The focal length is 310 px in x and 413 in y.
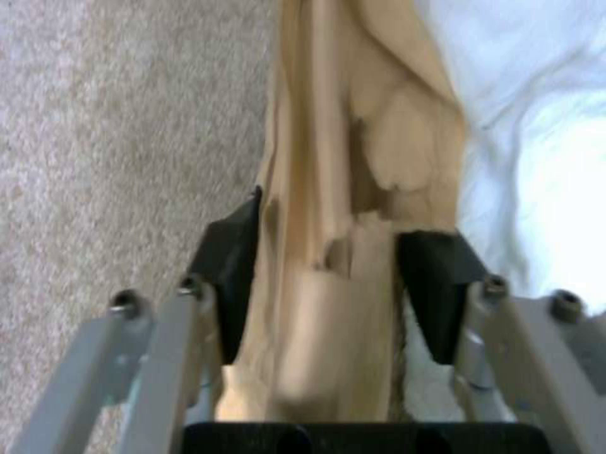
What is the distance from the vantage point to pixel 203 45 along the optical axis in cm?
19.8

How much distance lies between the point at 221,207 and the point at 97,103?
11.2cm

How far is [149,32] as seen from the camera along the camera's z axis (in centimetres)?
20.7

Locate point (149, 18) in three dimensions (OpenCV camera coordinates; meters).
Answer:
(-0.107, -0.107, 0.209)

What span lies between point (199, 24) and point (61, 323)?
0.165 m

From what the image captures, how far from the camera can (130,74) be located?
20.2 cm

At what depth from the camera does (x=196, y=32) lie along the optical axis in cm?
20.1

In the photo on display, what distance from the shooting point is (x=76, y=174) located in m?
0.199

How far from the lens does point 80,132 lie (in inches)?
8.05

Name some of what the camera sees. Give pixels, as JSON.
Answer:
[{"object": "brown paper bag", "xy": [341, 190]}]

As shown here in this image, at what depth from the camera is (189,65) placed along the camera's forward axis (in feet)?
0.646

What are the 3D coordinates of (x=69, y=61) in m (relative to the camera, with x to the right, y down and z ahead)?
(-0.164, -0.086, 0.211)

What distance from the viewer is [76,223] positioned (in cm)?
19.1
